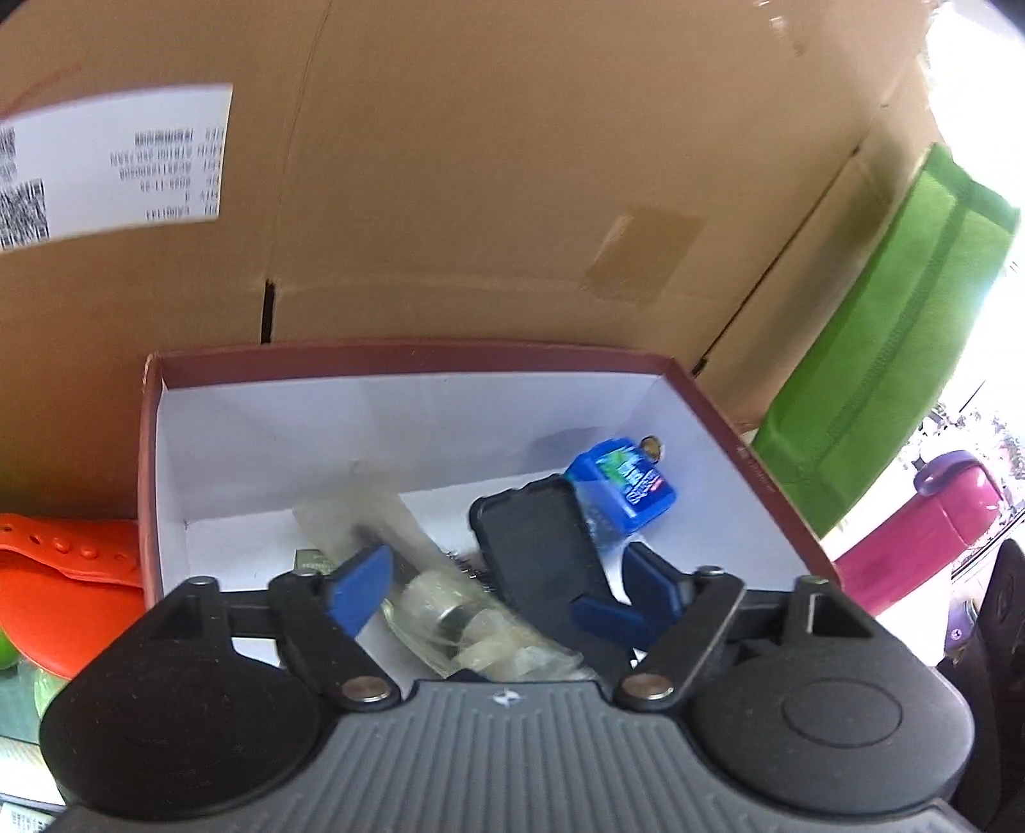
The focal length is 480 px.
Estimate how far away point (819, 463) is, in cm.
33.5
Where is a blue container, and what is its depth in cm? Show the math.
Location: (614, 478)
Edges: (589, 450), (647, 523)
Apparent size = sqrt((647 - 589)**2 + (523 - 450)**2) = 93 px
True size ~ 5.2 cm
Distance = focal length * true size / apparent size = 480 * 5.2 / 93 = 26.8 cm
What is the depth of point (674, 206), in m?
0.198
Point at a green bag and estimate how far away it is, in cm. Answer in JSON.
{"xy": [884, 357], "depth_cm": 27.7}
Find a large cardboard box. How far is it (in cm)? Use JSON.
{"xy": [578, 172], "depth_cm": 15.8}
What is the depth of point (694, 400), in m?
0.271
